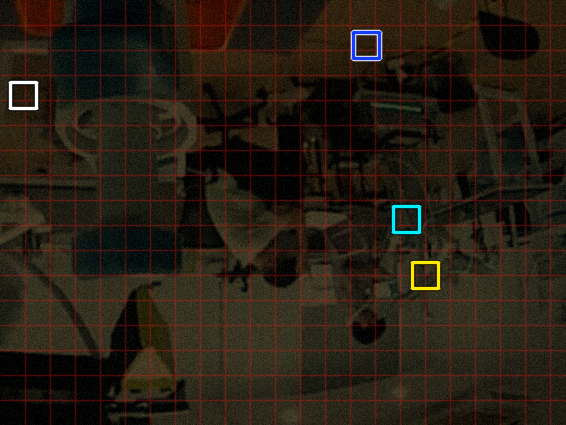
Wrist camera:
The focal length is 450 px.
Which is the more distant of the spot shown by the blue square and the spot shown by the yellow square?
spot shown by the yellow square

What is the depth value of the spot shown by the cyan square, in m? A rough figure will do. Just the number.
2.9

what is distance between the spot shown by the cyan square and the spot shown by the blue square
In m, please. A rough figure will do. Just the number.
1.2

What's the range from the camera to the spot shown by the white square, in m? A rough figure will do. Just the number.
2.3

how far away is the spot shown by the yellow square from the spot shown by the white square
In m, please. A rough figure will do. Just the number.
2.9

